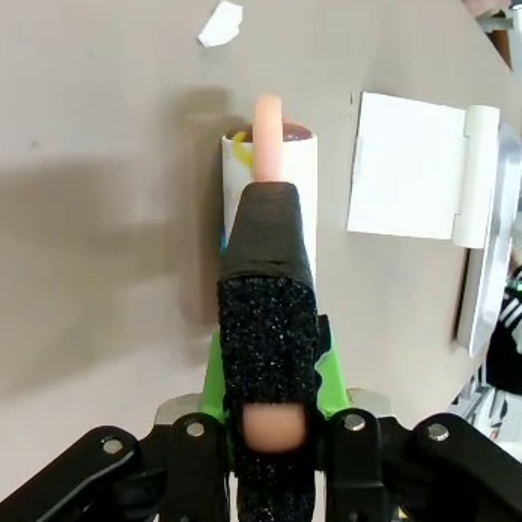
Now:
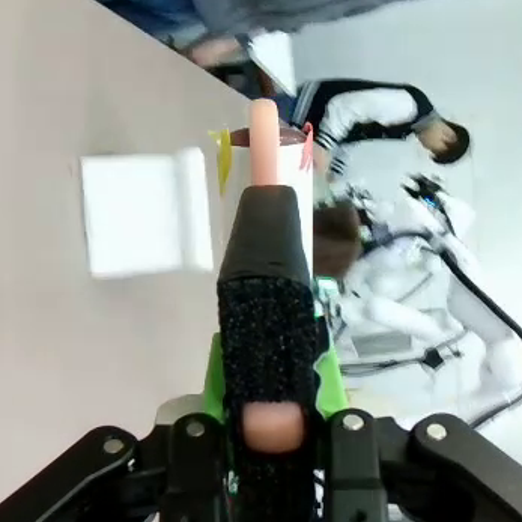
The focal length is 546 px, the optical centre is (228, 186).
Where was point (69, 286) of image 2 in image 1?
[324, 238]
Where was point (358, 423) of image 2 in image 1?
on the gripper
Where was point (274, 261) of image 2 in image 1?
on the gripper
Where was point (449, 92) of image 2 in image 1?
out of view
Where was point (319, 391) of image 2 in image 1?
on the gripper
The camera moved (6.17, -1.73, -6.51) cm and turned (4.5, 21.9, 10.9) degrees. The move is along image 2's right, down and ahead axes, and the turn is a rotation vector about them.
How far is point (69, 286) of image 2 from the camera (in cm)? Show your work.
Same point in image 1: (324, 238)
Lens distortion: too large to triangulate
Depth by eye ≈ 42.6 cm
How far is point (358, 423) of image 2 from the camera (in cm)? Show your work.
Same point in image 1: it moves with the camera, so can't triangulate
Depth by eye ≈ 9.5 cm
